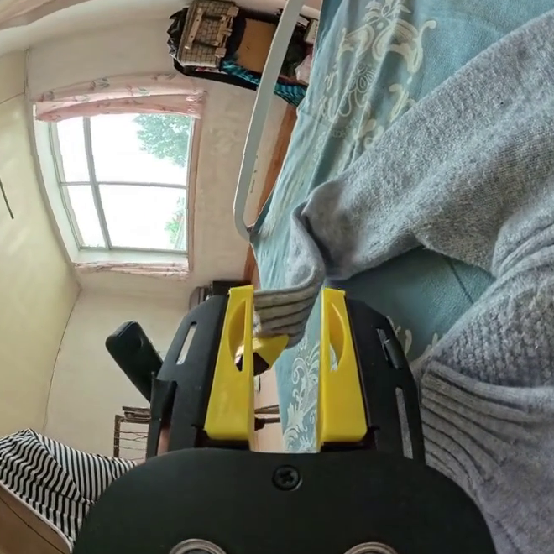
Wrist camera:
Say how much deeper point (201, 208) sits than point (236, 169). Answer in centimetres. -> Just about 53cm.
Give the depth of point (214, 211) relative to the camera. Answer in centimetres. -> Roughly 358cm from the viewpoint.
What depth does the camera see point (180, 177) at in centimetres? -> Depth: 329cm.
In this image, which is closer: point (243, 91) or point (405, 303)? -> That's point (405, 303).
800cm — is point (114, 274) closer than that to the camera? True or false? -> True.
